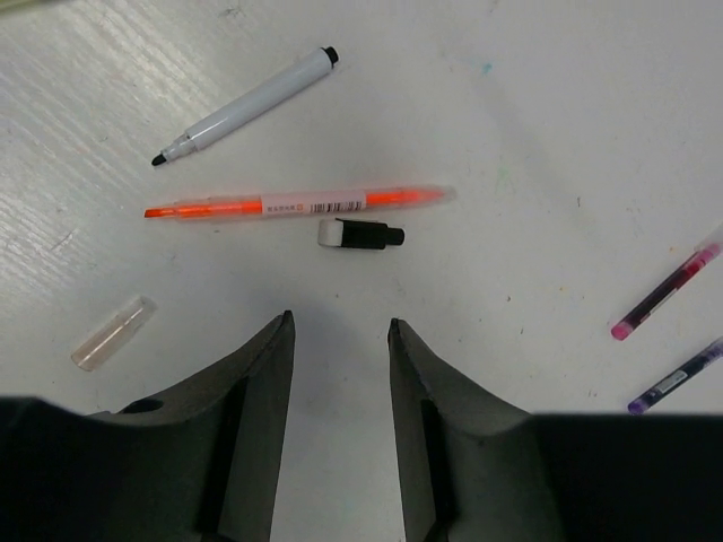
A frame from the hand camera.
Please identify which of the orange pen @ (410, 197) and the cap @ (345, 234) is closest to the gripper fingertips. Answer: The cap
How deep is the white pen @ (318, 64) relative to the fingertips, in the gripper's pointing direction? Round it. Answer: 4 inches
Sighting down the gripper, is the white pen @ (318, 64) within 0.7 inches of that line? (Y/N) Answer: N
